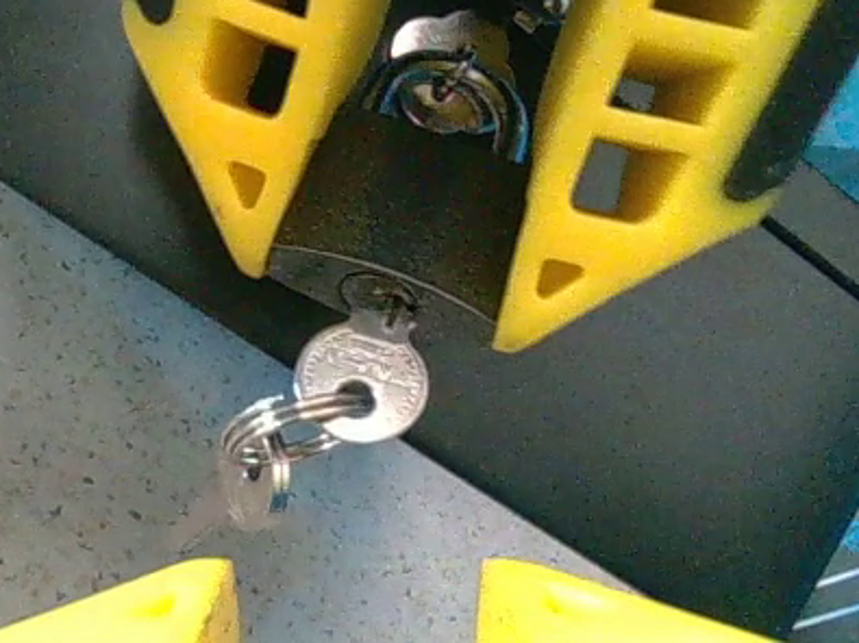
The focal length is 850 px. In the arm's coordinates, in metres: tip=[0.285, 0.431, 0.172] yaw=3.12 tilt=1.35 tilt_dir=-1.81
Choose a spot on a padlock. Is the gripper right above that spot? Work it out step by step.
Padlock: at (396, 222)
Where the gripper would land: below the image
Offset right in the image ≈ -0.011 m
Offset up in the image ≈ 0.041 m
Image right, in the arm's axes = (cos(yaw), sin(yaw)) = (cos(3.12), sin(3.12)) = (-1.000, 0.022)
Image up, in the arm's axes = (-sin(yaw), cos(yaw)) = (-0.022, -1.000)
Move = offset right × image right + offset up × image up = -0.011 × (-1.000, 0.022) + 0.041 × (-0.022, -1.000) = (0.010, -0.041) m
New position = tip + move = (0.285, 0.431) + (0.010, -0.041) = (0.295, 0.390) m
Distance to move = √(0.010² + (-0.041)²) = 0.042 m
Lined up (within 0.02 m)? 0.042 ≥ 0.02, so no
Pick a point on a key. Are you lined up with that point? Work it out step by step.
Key: at (362, 376)
Where the gripper would land: below the image
Offset right in the image ≈ -0.003 m
Offset up in the image ≈ 0.028 m
Image right, in the arm's axes = (cos(yaw), sin(yaw)) = (cos(3.12), sin(3.12)) = (-1.000, 0.022)
Image up, in the arm's axes = (-sin(yaw), cos(yaw)) = (-0.022, -1.000)
Move = offset right × image right + offset up × image up = -0.003 × (-1.000, 0.022) + 0.028 × (-0.022, -1.000) = (0.002, -0.028) m
New position = tip + move = (0.285, 0.431) + (0.002, -0.028) = (0.287, 0.403) m
Distance to move = √(0.002² + (-0.028)²) = 0.028 m
Lined up (within 0.02 m)? 0.028 ≥ 0.02, so no
